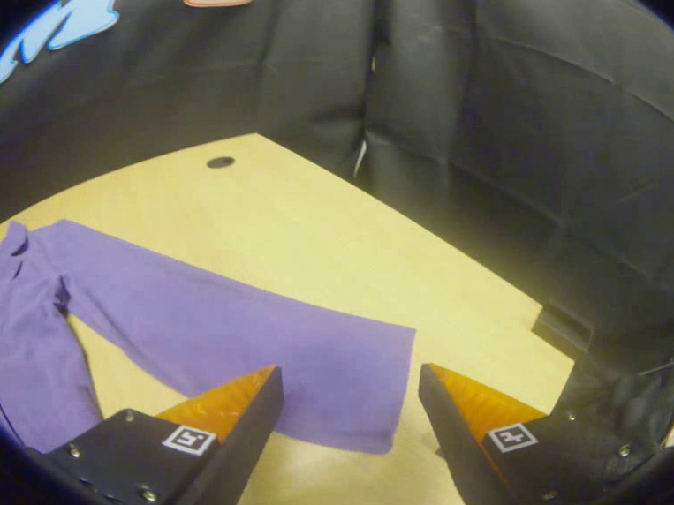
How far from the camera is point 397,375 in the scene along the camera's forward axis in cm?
19.3

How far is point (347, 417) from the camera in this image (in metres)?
0.165

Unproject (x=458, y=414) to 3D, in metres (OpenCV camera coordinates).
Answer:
(0.046, 0.072, 0.086)

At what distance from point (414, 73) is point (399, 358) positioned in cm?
59.6

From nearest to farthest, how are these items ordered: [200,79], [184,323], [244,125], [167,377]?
[167,377]
[184,323]
[200,79]
[244,125]

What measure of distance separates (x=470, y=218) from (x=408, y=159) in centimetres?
20.2

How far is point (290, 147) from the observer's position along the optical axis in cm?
63.2

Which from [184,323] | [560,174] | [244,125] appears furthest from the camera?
[244,125]

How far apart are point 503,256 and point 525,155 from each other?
0.244m

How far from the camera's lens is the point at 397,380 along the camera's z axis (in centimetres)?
19.0

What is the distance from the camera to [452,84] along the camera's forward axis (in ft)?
1.430

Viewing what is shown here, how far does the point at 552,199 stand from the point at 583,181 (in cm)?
7.8

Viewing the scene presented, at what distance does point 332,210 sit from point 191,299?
214 mm

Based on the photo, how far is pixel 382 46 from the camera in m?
0.471

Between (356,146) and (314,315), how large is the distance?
0.577 m

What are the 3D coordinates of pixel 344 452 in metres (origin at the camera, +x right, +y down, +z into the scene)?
(0.003, 0.152, 0.146)

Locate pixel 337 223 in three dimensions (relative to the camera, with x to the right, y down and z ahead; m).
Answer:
(0.000, -0.039, 0.341)

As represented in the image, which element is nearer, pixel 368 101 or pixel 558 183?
pixel 558 183

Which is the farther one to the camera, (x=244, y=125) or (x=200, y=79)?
(x=244, y=125)

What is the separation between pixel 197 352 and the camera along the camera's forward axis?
191 millimetres

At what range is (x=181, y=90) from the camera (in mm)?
411

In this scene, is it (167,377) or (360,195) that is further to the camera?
(360,195)

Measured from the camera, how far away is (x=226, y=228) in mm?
315
